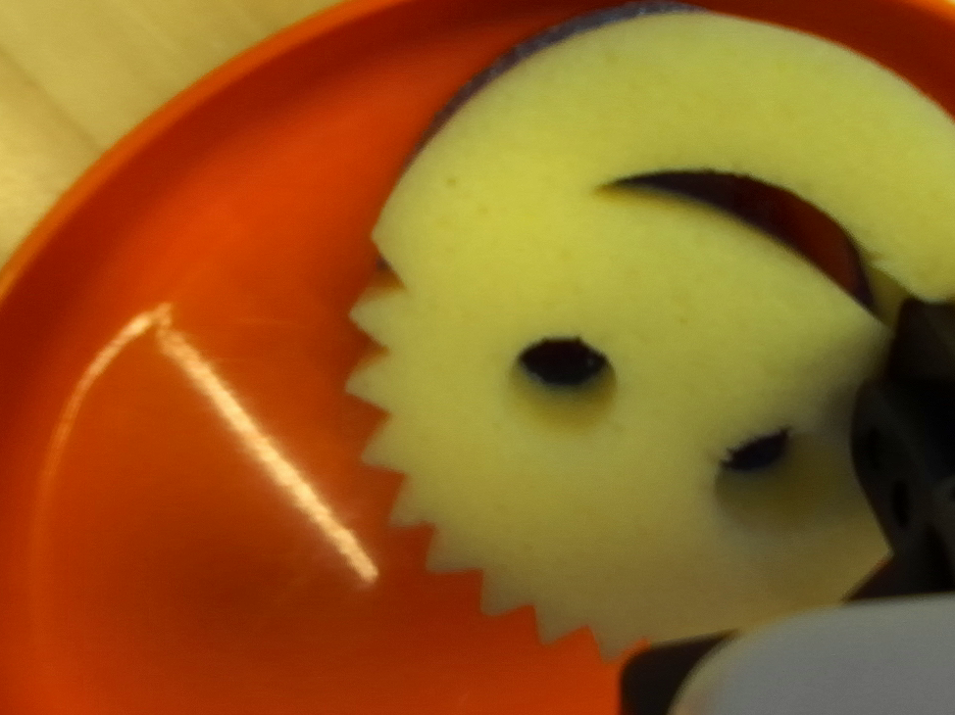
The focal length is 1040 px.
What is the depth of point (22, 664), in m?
0.197
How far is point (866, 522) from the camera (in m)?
0.161
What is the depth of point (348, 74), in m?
0.167
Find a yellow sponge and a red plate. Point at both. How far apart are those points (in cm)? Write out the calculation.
Yellow sponge: at (622, 455), depth: about 16.0 cm
Red plate: at (217, 701), depth: about 21.0 cm
Difference across the image: about 9.4 cm
Depth difference = 21.0 - 16.0 = 5.0 cm
Straight-line distance = sqrt(difference across the image^2 + depth difference^2) = sqrt(9.4^2 + 5.0^2) = 10.6 cm
